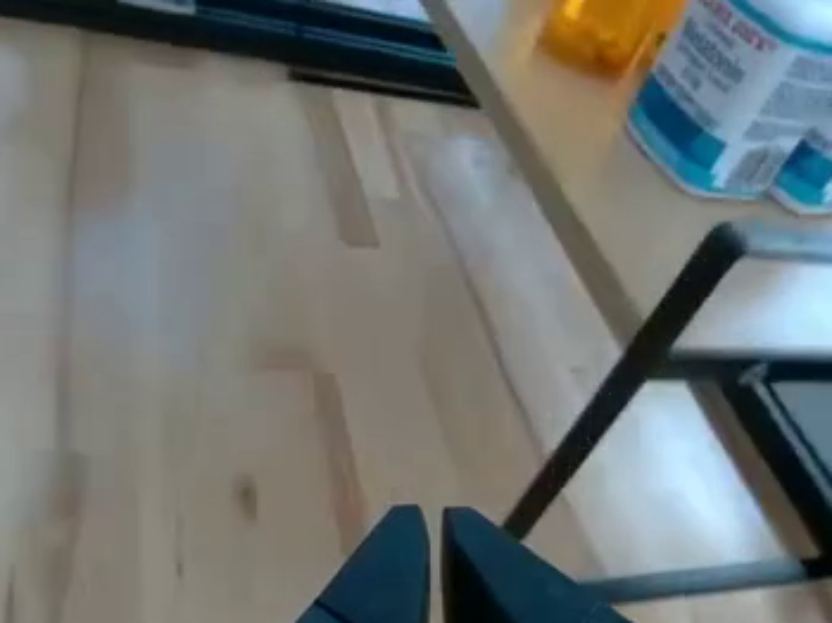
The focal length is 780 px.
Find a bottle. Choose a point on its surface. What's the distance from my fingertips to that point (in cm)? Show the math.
Where the fingertips would meet: at (450, 552), depth ≈ 10.9 cm
Bottle: at (757, 55), depth ≈ 22.1 cm
Ahead = object depth - fingertip depth = 22.1 - 10.9 = 11.2 cm
Right of the fingertips ≈ 9.9 cm
Down from the fingertips ≈ -12.3 cm
Straight-line distance = √(ahead² + right² + down²) = √(11.2² + 9.9² + (-12.3)²) = 19.4 cm
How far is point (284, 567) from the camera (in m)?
0.291
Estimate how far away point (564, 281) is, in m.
0.462
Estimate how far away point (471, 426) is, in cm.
36.4
